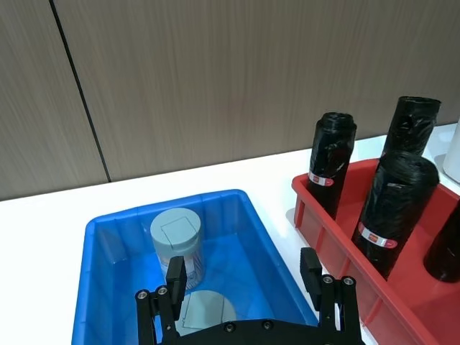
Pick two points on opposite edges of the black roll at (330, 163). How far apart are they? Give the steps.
True span ≈ 4.0 cm
Endpoints: (310, 160), (347, 167)
Apparent span = √((347 − 310)² + (167 − 160)²) = 38 px
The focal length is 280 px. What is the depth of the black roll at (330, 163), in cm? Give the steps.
Distance = focal length × true span / apparent span = 280 × 4.0 / 38 = 29.5 cm
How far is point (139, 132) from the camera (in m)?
0.441
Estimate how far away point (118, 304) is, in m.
0.286
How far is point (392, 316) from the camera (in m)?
0.234
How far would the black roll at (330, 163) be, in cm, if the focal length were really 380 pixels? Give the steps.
Distance = focal length × true span / apparent span = 380 × 4.0 / 38 = 40.0 cm
